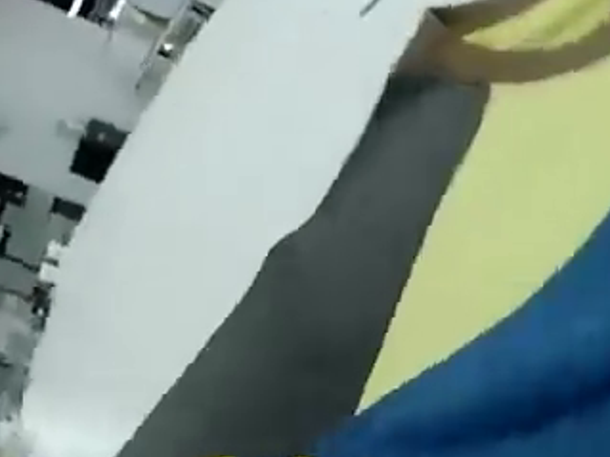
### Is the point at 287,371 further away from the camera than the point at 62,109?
Nope

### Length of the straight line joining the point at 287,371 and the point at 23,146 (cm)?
319 centimetres

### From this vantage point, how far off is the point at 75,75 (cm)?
237 centimetres

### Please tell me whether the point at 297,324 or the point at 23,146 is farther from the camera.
The point at 23,146

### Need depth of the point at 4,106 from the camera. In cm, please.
221 centimetres

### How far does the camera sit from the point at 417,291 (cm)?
14 centimetres

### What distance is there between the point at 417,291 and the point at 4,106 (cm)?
312 centimetres

